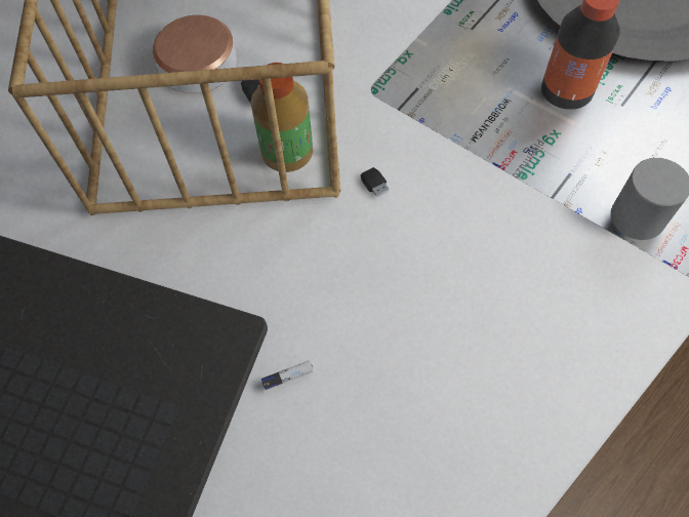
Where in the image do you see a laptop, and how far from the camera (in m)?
[40,387], 0.615 m

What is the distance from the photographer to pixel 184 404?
606mm

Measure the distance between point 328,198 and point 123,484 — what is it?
31.6 centimetres

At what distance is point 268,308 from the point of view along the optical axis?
25.90 inches

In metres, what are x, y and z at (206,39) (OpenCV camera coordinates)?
(-0.144, -0.229, 0.760)

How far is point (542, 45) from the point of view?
0.789m

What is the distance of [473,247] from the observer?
0.681 metres

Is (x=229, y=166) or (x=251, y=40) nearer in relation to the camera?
(x=229, y=166)

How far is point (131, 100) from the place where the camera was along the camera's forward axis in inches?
30.35

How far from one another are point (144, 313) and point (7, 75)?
0.348 metres

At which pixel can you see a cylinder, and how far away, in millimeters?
[650,198], 629 millimeters

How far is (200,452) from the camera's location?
0.588 meters

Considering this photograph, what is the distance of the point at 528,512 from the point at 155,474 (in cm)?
29.5

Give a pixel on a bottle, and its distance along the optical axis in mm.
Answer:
(580, 53), 682 mm

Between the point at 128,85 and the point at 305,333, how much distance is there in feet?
0.837

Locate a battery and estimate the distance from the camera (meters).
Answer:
(287,374), 0.618 meters

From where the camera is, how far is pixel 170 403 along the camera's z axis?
0.607 m

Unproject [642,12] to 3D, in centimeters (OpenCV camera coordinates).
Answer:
(32.0, -26.4, 80.1)

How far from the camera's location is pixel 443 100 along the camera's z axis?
0.760 metres
